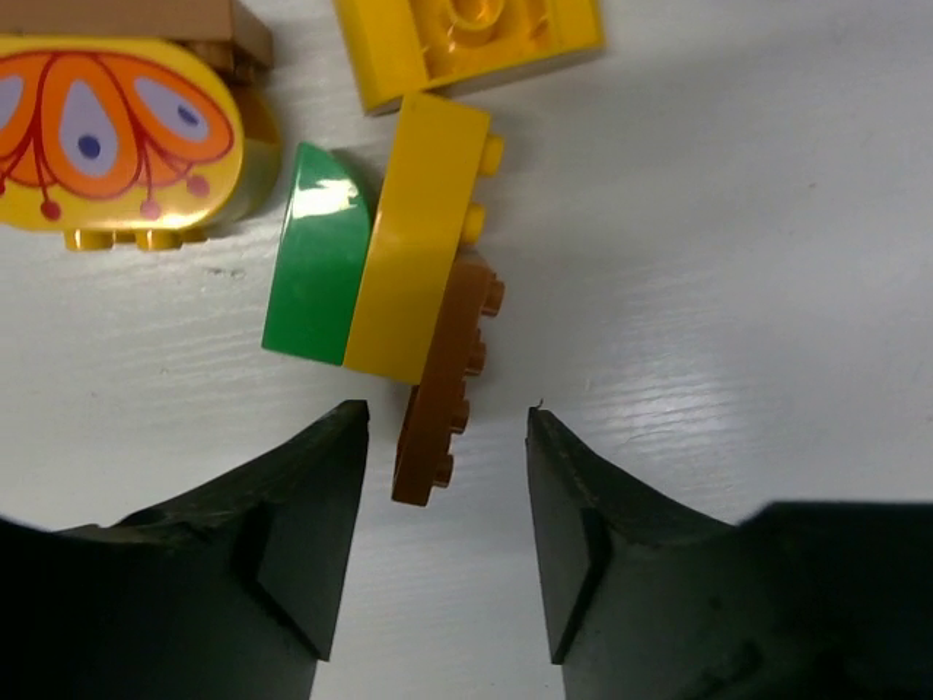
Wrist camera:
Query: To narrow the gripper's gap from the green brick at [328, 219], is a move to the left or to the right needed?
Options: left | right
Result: left
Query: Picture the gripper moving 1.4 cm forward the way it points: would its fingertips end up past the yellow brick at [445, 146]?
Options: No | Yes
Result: No
